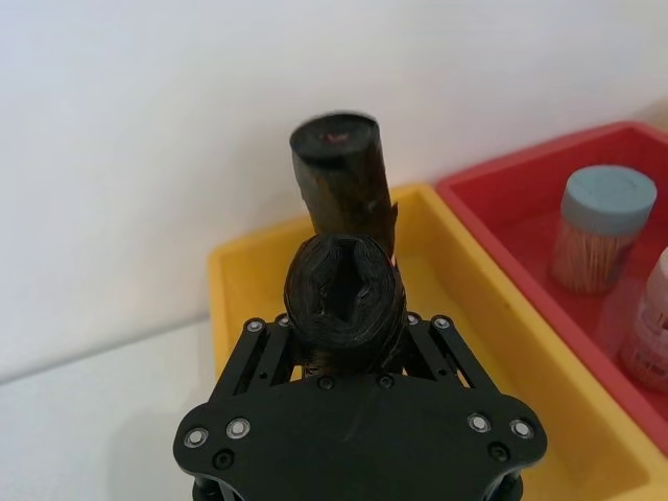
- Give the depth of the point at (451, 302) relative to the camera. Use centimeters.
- roughly 30.6 centimetres
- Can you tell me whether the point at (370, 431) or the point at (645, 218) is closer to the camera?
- the point at (370, 431)
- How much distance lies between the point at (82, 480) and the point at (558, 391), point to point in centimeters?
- roughly 29.3 centimetres
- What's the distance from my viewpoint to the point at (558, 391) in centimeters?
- roughly 19.3 centimetres
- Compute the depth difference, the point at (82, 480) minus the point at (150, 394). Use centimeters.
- roughly -4.0 centimetres
